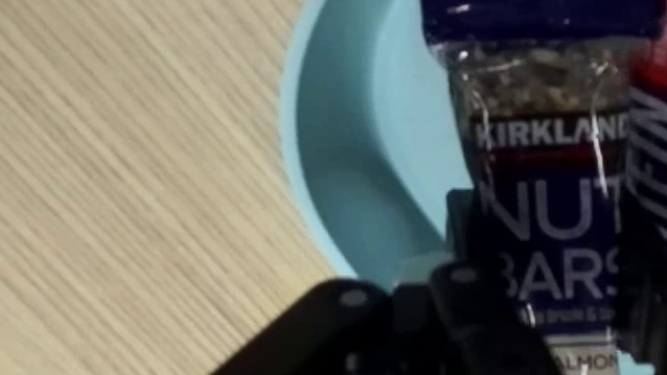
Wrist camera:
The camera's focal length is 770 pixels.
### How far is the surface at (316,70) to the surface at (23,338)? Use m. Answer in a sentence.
The distance of the surface at (316,70) from the surface at (23,338) is about 0.151 metres.

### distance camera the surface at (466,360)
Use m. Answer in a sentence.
The surface at (466,360) is at a depth of 0.100 metres.

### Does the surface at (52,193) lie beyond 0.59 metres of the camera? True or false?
false

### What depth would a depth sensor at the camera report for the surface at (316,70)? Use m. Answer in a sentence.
The z-distance from the camera to the surface at (316,70) is 0.188 metres.

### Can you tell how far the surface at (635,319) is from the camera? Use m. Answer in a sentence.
The surface at (635,319) sits 0.132 metres from the camera.

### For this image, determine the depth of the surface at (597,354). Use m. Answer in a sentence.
The surface at (597,354) has a depth from the camera of 0.138 metres.

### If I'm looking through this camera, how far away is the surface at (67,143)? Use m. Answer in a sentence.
The range from the camera to the surface at (67,143) is 0.227 metres.

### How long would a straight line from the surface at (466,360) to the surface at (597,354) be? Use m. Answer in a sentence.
The distance from the surface at (466,360) to the surface at (597,354) is 0.049 metres.

